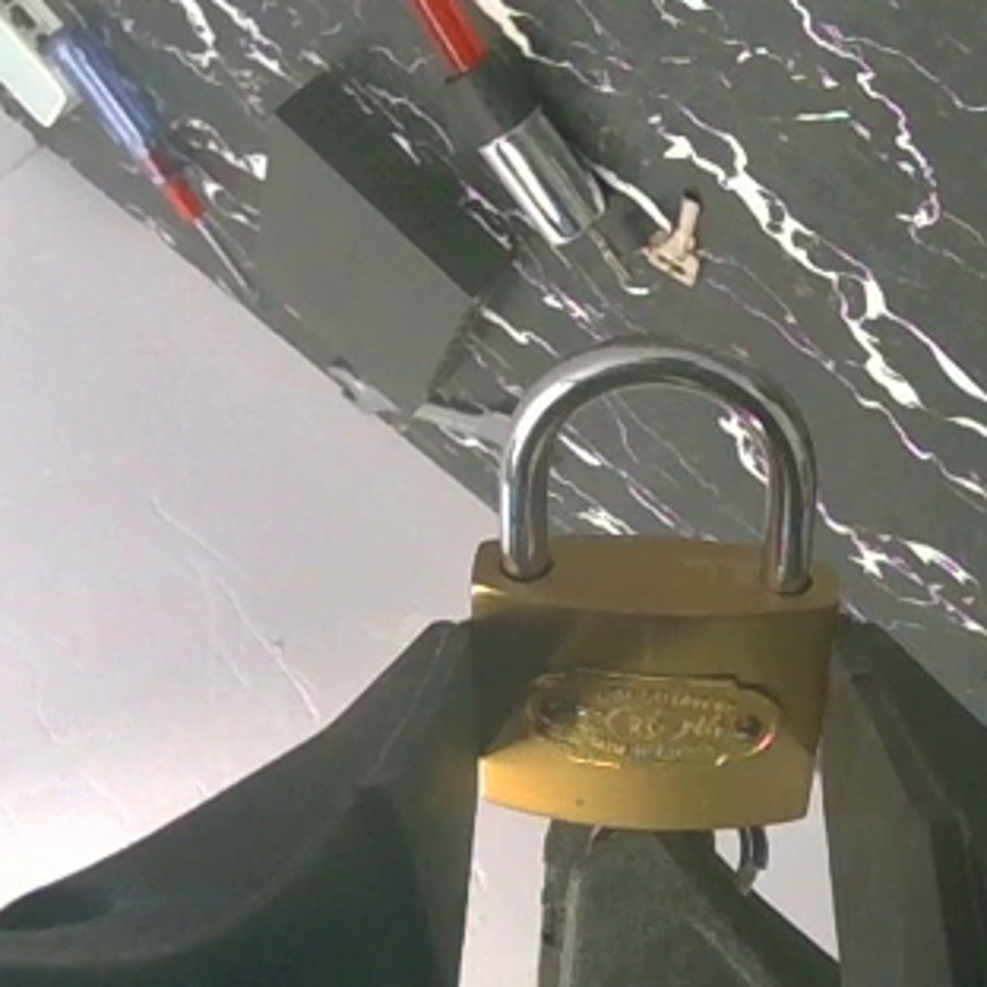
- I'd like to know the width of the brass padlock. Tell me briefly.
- It's about 36 mm across.
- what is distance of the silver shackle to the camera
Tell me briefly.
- About 126 mm from the camera.
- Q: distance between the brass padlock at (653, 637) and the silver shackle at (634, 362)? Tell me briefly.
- Just about 28 mm.
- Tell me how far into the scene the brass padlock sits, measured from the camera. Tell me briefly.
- Roughly 136 mm from the viewpoint.
